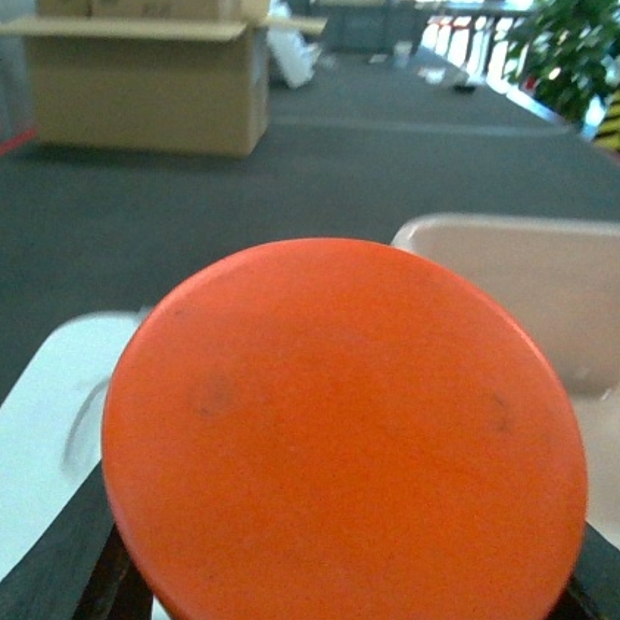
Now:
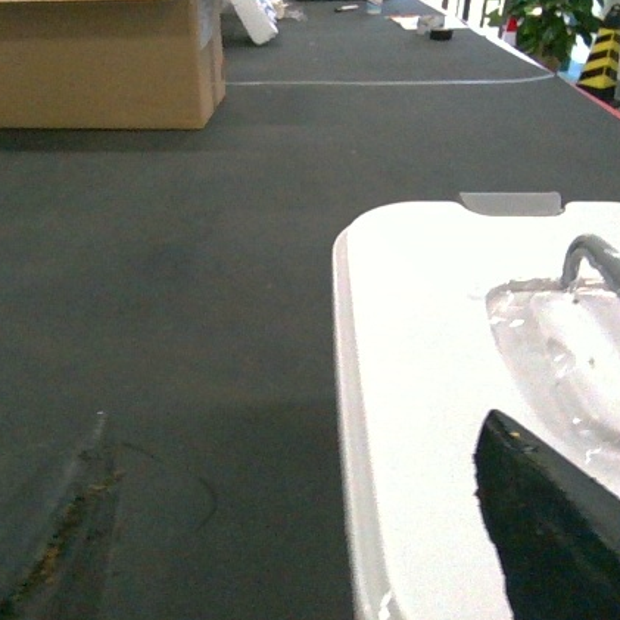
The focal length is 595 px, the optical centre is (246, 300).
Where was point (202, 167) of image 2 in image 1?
[250, 188]
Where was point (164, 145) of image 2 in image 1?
[214, 168]
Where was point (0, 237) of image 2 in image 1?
[75, 235]
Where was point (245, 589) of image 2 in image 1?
hidden
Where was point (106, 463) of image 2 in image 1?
on the gripper
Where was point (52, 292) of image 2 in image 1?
[126, 280]
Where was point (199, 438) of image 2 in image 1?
hidden
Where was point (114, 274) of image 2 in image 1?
[179, 269]
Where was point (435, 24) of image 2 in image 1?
[458, 79]
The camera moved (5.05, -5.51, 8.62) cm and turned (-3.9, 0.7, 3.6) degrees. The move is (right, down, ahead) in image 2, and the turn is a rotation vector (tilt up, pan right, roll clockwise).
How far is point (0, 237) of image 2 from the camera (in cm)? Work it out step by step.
In image 1: (75, 235)
Lens distortion: small
Without the rotation = (75, 235) rotated by (3.9, -0.7, -3.6) degrees = (60, 205)
Shift in x = 60 - 0 = 60 px
Pixels from centre = 60 - 246 = -186 px
Depth = (focal length * move right - pixels from centre * move ahead) / shift = (595 * 5.05 - (-186) * 8.62) / 60 = (3004.75 - (-1603.32)) / 60 = 4608.07 / 60 = 76.8 cm
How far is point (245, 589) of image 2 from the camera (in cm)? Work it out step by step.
In image 1: hidden, so can't triangulate
Estimated depth ~ 34.3 cm
